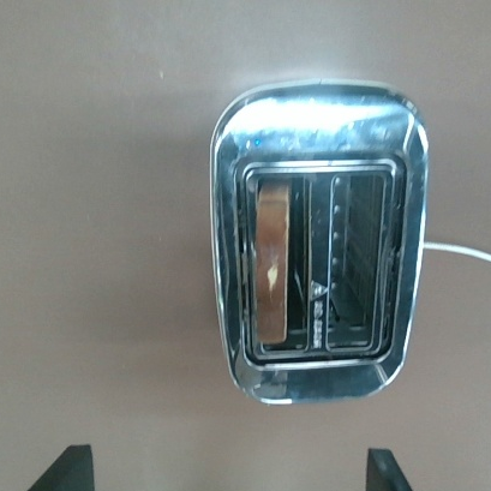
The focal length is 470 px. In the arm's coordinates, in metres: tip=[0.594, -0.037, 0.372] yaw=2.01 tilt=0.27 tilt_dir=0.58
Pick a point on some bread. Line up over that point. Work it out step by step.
Bread: at (270, 263)
Spot straight below the gripper: (238, 272)
Error right in the picture: about 0.024 m
Error up in the picture: about 0.008 m
Picture right, in the arm's axes = (cos(yaw), sin(yaw)) = (cos(2.01), sin(2.01)) = (-0.425, 0.905)
Picture up, in the arm's axes = (-sin(yaw), cos(yaw)) = (-0.905, -0.425)
Move = error right * picture right + error up * picture up = 0.024 * (-0.425, 0.905) + 0.008 * (-0.905, -0.425) = (-0.017, 0.018) m
Target = tip + move = (0.594, -0.037) + (-0.017, 0.018) = (0.577, -0.019) m
Length of the move = sqrt((-0.017)^2 + 0.018^2) = 0.025 m
Lined up to begin with (within 0.02 m)? 0.025 >= 0.02, so no
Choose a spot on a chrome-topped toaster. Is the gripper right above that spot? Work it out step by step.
Chrome-topped toaster: at (318, 119)
Spot straight below the gripper: (238, 272)
Error right in the picture: about 0.056 m
Error up in the picture: about 0.106 m
Picture right, in the arm's axes = (cos(yaw), sin(yaw)) = (cos(2.01), sin(2.01)) = (-0.425, 0.905)
Picture up, in the arm's axes = (-sin(yaw), cos(yaw)) = (-0.905, -0.425)
Move = error right * picture right + error up * picture up = 0.056 * (-0.425, 0.905) + 0.106 * (-0.905, -0.425) = (-0.120, 0.006) m
Target = tip + move = (0.594, -0.037) + (-0.120, 0.006) = (0.474, -0.031) m
Length of the move = sqrt((-0.120)^2 + 0.006^2) = 0.120 m
Lined up (within 0.02 m)? 0.120 >= 0.02, so no
